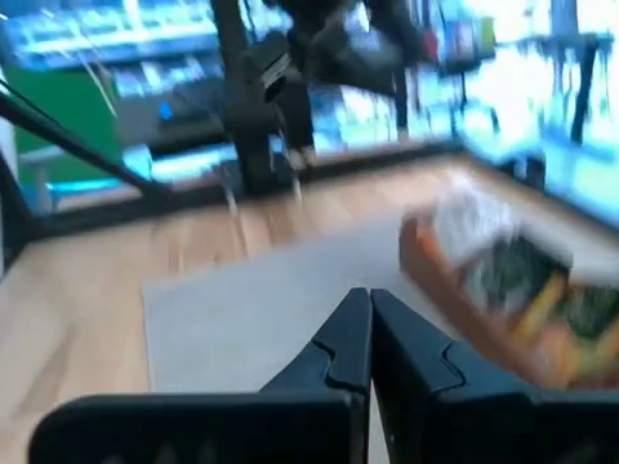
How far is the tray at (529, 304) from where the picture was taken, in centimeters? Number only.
31.2

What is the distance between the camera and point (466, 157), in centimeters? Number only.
72.2

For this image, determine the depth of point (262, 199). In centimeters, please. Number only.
67.8

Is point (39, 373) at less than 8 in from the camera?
nope

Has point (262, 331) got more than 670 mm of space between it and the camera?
nope

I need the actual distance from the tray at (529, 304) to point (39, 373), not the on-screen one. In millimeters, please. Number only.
432

